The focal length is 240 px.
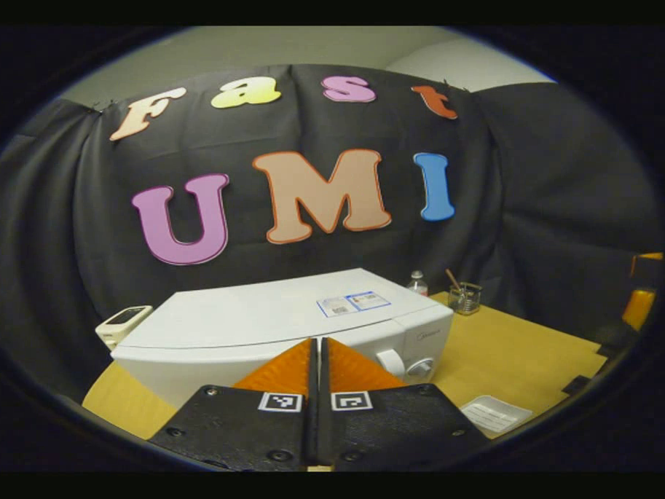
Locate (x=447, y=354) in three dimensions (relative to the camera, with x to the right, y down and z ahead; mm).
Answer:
(264, 263, 427)

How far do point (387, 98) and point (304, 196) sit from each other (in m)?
0.506

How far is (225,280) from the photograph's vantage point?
0.558 metres

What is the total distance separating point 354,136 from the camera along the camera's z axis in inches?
23.43

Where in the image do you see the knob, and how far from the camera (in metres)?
(419, 366), 0.221 metres

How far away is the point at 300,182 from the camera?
56.7cm

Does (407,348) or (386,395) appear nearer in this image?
(386,395)

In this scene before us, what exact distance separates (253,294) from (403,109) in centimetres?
78.7

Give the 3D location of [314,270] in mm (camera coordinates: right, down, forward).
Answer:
(-48, 64, 615)

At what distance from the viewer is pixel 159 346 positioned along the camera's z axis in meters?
0.169

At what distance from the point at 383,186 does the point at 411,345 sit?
53.8 centimetres

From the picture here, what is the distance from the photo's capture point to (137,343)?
0.166 m

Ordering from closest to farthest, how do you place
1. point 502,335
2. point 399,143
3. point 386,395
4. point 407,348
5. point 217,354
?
point 386,395 < point 217,354 < point 407,348 < point 502,335 < point 399,143

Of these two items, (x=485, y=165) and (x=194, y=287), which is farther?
(x=485, y=165)

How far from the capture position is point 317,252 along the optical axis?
24.02 inches

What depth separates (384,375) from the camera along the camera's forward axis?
10.0cm

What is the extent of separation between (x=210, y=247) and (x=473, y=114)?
1.135 m

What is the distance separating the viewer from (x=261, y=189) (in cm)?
54.4

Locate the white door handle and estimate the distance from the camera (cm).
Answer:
(390,361), 18.6 cm
